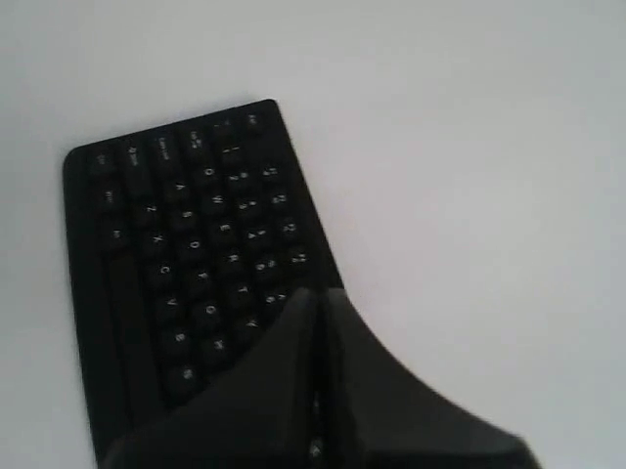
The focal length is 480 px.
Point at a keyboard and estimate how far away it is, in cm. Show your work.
Location: (194, 229)
Edges: (75, 306), (327, 243)
Size in pixels = sqrt((327 - 75)^2 + (306 - 243)^2) = 260 px
Actual size ≈ 14.3 cm
Distance = focal length * actual size / size in pixels = 480 * 14.3 / 260 = 26.4 cm
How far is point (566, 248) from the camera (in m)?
0.304
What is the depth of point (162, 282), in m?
0.265
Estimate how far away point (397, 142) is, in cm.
32.7
